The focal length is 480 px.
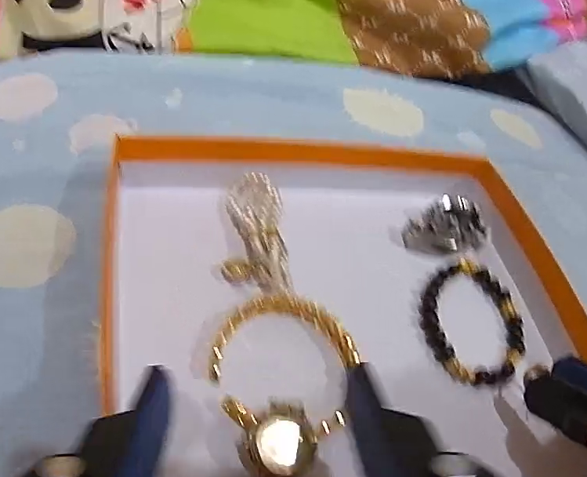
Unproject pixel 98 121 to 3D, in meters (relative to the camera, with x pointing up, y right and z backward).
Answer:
(0.066, -0.108, -0.250)

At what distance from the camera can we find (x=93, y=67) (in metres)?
0.286

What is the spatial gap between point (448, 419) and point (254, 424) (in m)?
0.084

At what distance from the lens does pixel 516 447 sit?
0.177 meters

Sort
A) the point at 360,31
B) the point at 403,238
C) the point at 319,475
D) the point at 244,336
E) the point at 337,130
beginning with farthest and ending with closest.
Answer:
the point at 360,31
the point at 337,130
the point at 403,238
the point at 244,336
the point at 319,475

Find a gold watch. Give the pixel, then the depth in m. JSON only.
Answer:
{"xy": [277, 470], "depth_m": 0.139}

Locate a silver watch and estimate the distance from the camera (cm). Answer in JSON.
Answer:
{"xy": [443, 219], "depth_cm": 24.6}

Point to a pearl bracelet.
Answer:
[255,231]

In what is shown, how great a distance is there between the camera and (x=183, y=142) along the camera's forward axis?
21.4cm

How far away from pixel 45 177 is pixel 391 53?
0.339 metres

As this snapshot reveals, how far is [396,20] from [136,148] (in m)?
0.305

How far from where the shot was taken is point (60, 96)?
0.258 meters

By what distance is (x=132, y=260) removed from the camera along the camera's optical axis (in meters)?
0.195

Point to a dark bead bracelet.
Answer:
[471, 321]

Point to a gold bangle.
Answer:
(284,321)

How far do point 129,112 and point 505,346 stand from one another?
0.779 feet

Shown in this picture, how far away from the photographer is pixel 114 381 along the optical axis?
15.1 centimetres

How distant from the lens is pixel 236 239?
21.6 centimetres

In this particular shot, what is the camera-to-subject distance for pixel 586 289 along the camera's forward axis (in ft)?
0.843

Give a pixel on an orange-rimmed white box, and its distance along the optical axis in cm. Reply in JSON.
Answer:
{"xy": [295, 152], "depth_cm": 23.4}

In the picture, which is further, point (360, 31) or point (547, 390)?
point (360, 31)

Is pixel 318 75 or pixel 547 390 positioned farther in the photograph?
pixel 318 75

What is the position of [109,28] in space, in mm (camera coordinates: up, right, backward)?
(159, -135, -319)
